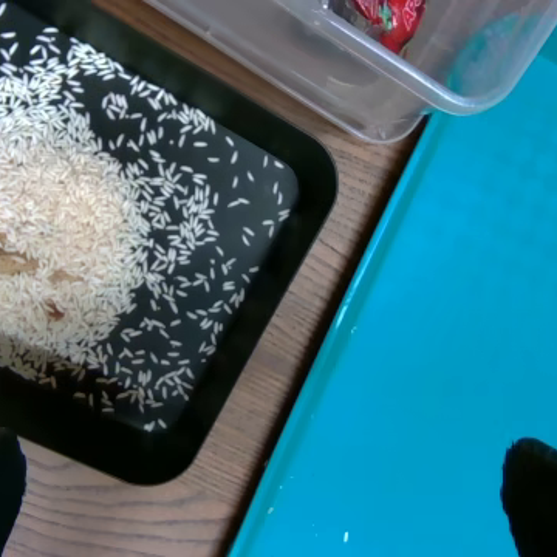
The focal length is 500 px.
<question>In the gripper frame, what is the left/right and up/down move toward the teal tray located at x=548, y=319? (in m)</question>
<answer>To center the teal tray located at x=548, y=319 on the tool axis, the gripper moves 0.170 meters right and 0.082 meters down.</answer>
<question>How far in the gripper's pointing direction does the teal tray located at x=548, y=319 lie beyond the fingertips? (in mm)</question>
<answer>I'd say 190 millimeters.</answer>
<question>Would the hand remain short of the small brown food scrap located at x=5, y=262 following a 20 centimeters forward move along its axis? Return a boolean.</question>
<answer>False</answer>
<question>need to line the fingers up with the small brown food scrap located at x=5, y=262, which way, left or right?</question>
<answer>For the small brown food scrap located at x=5, y=262, it's left.</answer>
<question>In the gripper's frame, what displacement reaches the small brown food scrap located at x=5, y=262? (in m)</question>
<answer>The hand-frame displacement from the fingertips to the small brown food scrap located at x=5, y=262 is 0.131 meters left, 0.031 meters down and 0.159 meters forward.</answer>
